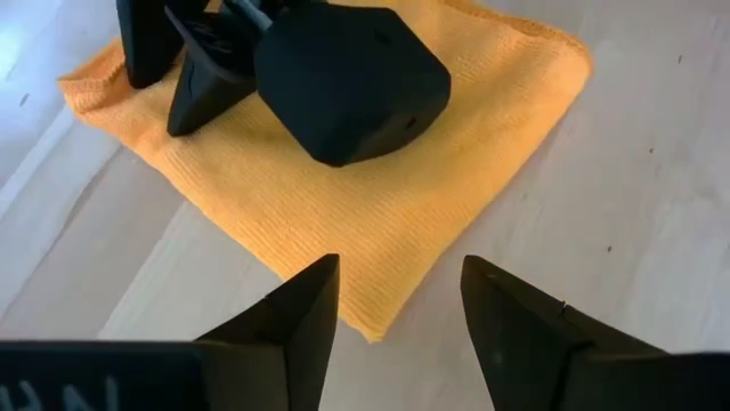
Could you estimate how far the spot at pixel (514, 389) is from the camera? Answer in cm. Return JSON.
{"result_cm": 7.5}
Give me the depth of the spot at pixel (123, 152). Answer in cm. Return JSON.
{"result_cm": 18.5}
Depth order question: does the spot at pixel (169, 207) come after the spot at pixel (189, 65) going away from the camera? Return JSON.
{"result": true}
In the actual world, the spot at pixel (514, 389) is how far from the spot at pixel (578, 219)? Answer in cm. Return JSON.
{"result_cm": 9.8}
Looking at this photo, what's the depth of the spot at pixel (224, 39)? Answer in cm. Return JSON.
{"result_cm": 12.0}
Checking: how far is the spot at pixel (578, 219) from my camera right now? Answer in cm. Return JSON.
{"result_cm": 14.9}
